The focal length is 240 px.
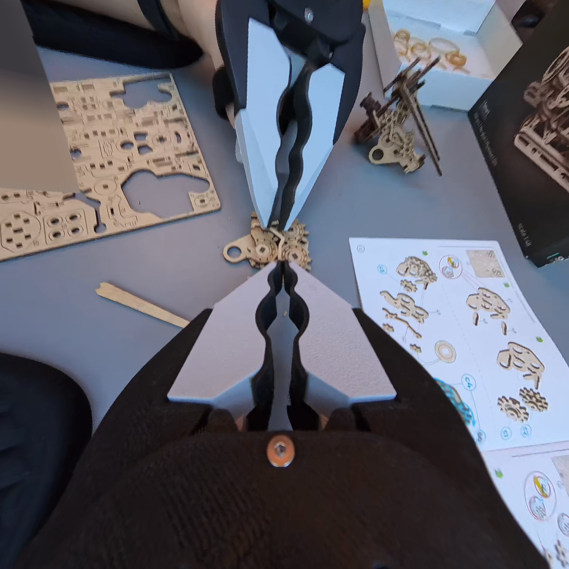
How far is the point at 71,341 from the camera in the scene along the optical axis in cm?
14.2

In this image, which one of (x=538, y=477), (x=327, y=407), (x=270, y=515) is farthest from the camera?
(x=538, y=477)

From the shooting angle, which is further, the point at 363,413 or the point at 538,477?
the point at 538,477

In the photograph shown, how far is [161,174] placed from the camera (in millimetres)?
190

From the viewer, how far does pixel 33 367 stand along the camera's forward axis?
12.6cm

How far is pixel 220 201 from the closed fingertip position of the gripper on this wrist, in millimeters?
83

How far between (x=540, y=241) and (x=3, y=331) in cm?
38.9

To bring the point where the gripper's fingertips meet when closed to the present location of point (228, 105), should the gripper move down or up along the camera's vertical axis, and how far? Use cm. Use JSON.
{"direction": "up", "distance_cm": 10.2}

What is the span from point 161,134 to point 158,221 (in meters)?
0.09

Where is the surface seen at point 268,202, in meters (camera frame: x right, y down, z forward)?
(-0.010, -0.052, 0.151)

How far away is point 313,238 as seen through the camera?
19.1 cm

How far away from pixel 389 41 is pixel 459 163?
0.15 metres

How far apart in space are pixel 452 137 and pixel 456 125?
2.3 cm

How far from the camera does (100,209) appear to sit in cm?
17.2

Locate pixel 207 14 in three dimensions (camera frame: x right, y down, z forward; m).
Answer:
(-0.049, -0.173, 0.153)

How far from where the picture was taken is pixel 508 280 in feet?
0.66

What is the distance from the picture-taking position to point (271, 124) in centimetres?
13.8

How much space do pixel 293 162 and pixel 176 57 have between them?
194mm

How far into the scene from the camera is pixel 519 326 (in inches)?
7.16

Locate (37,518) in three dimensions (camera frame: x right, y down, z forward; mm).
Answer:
(-106, 101, 103)

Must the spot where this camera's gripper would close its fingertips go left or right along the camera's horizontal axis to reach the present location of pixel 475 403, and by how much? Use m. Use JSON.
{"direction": "right", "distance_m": 0.125}

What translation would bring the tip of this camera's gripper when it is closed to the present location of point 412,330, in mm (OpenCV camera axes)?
(93, 46, 17)

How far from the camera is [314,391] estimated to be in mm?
69

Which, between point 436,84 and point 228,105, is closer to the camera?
point 228,105

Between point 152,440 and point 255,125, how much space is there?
0.489ft

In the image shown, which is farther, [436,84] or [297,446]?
[436,84]

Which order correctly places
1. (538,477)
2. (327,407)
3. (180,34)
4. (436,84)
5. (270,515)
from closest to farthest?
(270,515) → (327,407) → (538,477) → (180,34) → (436,84)
